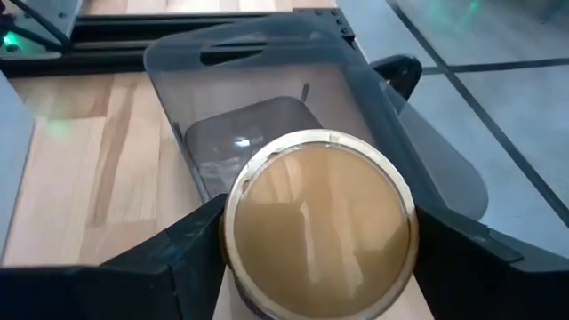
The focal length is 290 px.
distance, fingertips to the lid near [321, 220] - 0.03 m
